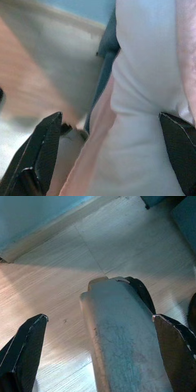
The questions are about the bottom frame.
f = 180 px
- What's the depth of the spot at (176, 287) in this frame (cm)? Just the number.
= 56.9
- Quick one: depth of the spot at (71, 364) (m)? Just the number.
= 0.537
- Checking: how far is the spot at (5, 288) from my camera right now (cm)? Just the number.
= 56.1
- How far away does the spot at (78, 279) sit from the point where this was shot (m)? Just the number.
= 0.562
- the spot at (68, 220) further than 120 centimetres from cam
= no
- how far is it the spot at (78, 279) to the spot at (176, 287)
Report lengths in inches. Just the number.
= 11.8
